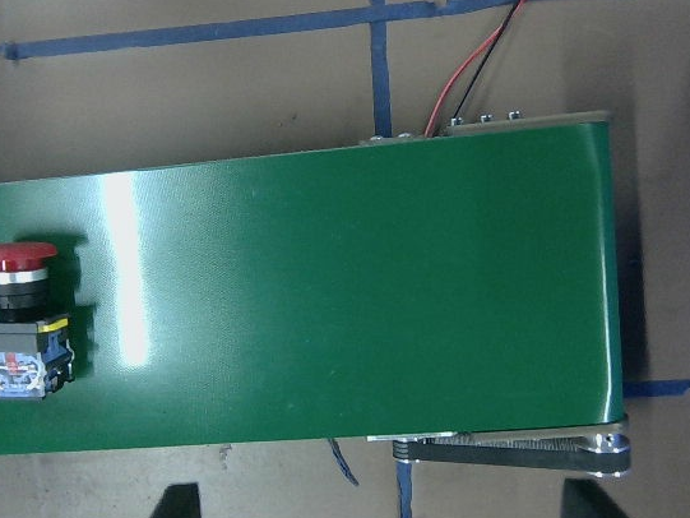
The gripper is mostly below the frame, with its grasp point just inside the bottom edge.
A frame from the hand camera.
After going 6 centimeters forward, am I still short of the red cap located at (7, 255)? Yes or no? yes
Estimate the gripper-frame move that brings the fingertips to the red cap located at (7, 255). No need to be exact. Move 0.18 meters to the left, 0.05 meters up and 0.15 meters forward.
